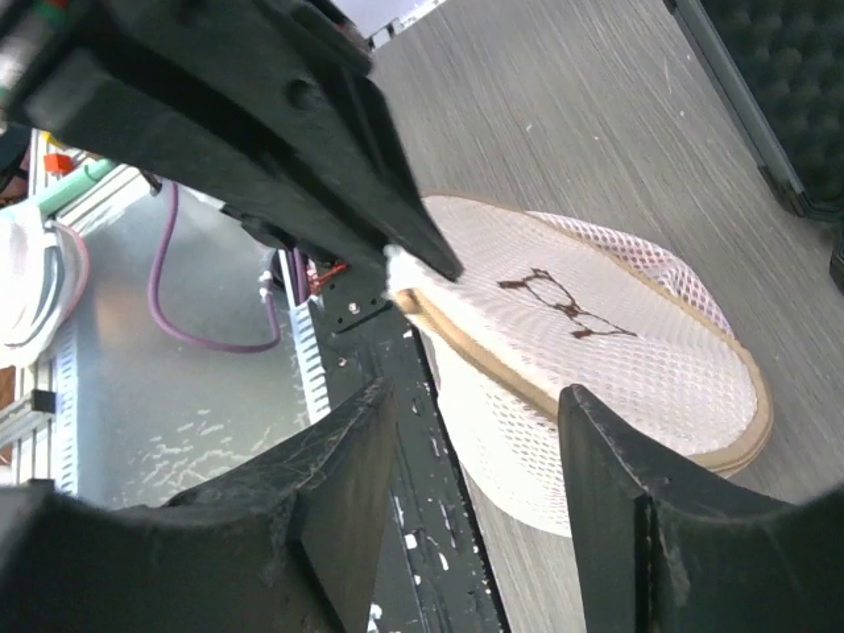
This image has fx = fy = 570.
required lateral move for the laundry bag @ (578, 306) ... right
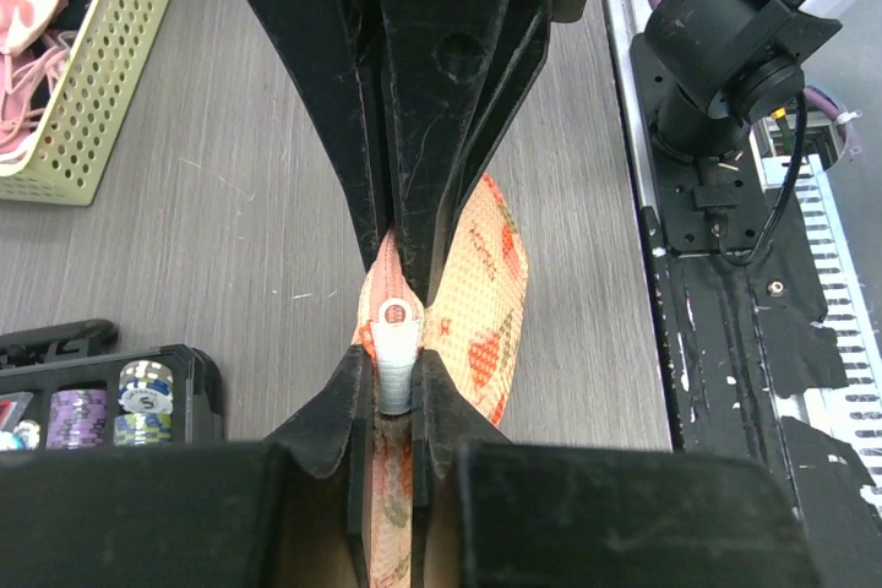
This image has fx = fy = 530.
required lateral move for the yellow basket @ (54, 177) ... left
